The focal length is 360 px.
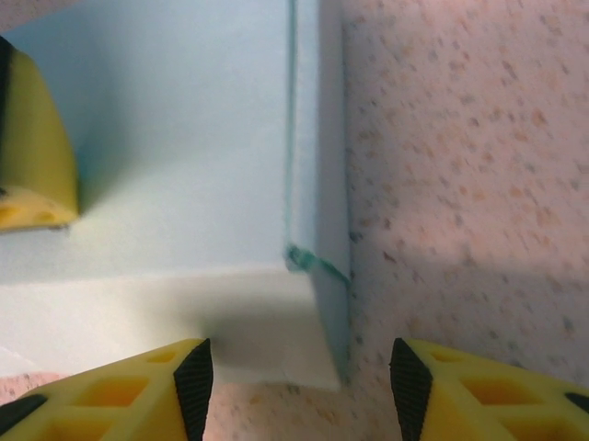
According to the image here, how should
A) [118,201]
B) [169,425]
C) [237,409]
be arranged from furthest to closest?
[237,409], [118,201], [169,425]

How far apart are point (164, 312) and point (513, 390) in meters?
0.075

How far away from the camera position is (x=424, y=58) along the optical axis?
11.9 cm

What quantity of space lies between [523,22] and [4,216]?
5.86 inches

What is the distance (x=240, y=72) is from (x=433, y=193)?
6.4 cm

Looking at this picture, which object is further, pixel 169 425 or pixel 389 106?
pixel 389 106

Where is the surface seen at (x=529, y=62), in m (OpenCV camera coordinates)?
(0.070, -0.048, 0.107)

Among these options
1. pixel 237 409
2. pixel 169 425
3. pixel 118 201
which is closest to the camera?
pixel 169 425

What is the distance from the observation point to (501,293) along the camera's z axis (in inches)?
3.65

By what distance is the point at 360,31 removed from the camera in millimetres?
131

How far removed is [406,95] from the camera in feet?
0.386

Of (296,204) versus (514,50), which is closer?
(296,204)

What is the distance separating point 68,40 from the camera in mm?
123

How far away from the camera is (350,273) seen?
0.106 metres

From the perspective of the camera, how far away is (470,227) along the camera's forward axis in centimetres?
10.0

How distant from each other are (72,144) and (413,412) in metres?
0.113

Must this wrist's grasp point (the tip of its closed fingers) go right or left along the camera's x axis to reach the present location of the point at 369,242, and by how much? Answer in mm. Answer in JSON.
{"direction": "right", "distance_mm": 21}

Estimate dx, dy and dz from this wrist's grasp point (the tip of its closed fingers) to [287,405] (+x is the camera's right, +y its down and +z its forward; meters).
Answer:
(-0.004, 0.018, 0.011)

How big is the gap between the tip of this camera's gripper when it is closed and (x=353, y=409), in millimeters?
22

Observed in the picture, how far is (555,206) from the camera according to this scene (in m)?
0.094

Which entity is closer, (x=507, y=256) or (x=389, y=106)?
(x=507, y=256)

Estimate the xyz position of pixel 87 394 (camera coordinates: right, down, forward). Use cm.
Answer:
(-3.8, 3.2, 6.6)

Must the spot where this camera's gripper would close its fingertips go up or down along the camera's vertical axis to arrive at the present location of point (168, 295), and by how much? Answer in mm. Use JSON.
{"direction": "up", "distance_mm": 19}

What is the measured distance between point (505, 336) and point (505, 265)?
1.8 centimetres

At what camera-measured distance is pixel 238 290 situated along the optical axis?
0.077 m

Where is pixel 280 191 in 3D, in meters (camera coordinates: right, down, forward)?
(-0.003, -0.007, 0.076)
